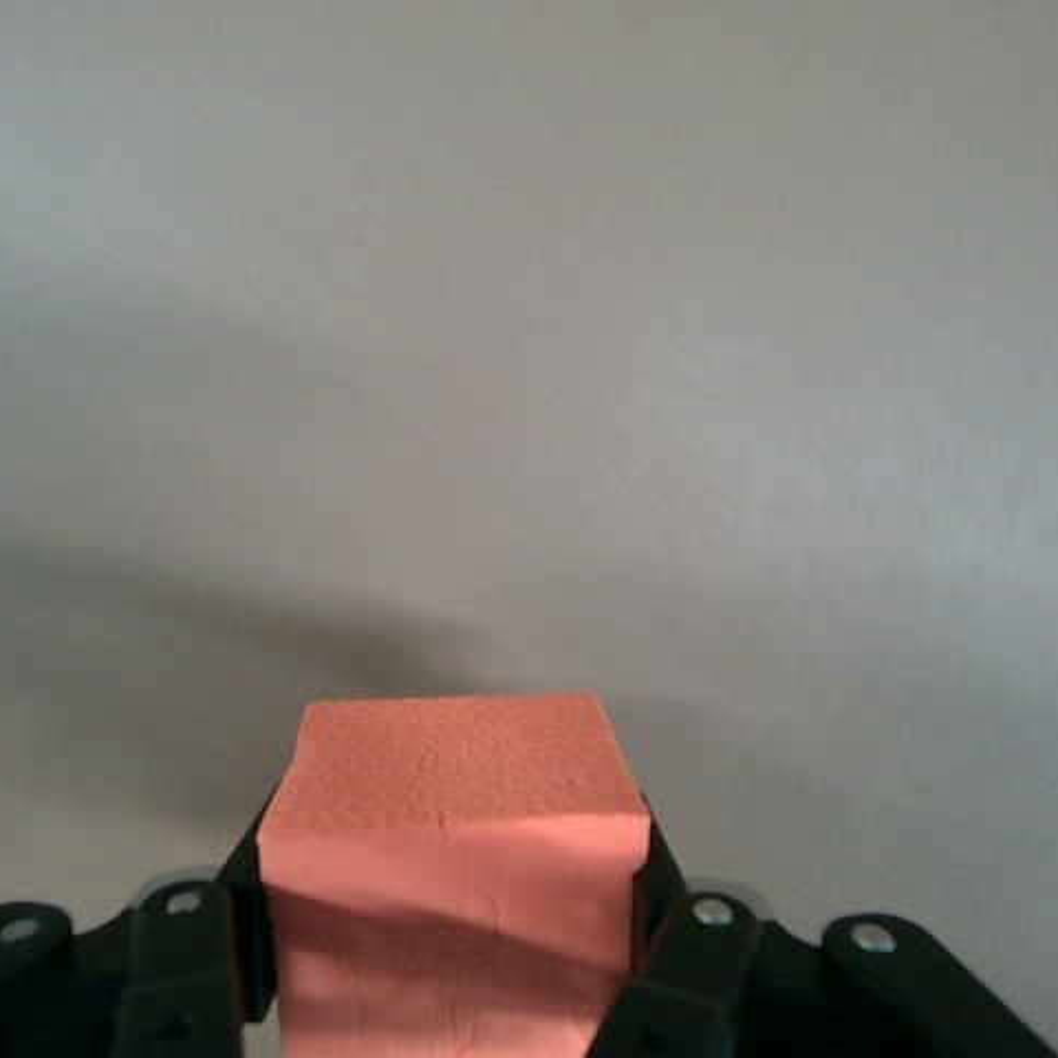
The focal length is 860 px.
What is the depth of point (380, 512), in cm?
21.8
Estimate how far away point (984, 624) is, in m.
0.233
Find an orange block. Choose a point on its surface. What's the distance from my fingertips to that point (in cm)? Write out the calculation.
Where the fingertips would meet: pixel (462, 861), depth ≈ 16.4 cm
Orange block: pixel (452, 843), depth ≈ 12.3 cm
Ahead = object depth - fingertip depth = 12.3 - 16.4 = -4.1 cm
Right of the fingertips ≈ 0.1 cm
Down from the fingertips ≈ -1.8 cm
Distance = √(ahead² + right² + down²) = √((-4.1)² + 0.1² + (-1.8)²) = 4.5 cm
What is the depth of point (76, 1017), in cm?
10.3
